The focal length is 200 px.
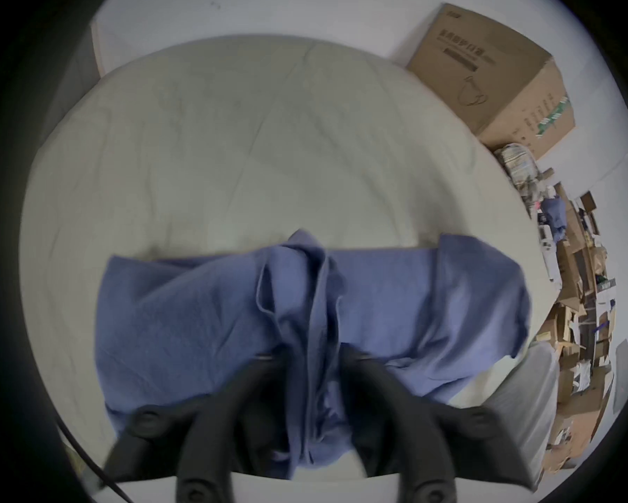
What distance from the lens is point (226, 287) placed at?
131 mm

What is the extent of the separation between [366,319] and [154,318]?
0.164 meters

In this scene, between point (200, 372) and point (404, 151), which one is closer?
point (200, 372)

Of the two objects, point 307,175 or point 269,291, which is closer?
point 269,291

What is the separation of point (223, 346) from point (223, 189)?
0.434 ft

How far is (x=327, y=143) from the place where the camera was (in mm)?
216

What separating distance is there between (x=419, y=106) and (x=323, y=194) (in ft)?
1.487

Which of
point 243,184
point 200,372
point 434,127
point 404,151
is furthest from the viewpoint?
point 434,127

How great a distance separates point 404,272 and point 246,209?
0.154 metres

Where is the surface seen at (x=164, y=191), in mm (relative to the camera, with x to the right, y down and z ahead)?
(-143, -59, 150)

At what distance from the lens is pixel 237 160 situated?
0.179m

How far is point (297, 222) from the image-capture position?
170mm

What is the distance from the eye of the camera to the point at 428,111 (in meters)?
0.379

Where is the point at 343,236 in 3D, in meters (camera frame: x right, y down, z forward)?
(0.026, -0.014, 0.176)

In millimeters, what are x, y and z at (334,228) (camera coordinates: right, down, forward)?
(18, -20, 177)

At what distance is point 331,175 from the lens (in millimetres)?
198

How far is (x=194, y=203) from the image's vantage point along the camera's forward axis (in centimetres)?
15.4

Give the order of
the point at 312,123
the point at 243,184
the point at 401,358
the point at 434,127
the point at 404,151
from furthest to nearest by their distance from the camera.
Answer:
the point at 434,127 → the point at 404,151 → the point at 312,123 → the point at 243,184 → the point at 401,358

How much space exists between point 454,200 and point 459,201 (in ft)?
0.055

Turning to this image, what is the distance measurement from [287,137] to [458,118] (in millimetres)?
710

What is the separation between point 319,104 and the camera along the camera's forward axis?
0.816 ft

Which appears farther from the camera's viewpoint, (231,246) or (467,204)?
(467,204)

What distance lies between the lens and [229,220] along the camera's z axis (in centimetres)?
15.7
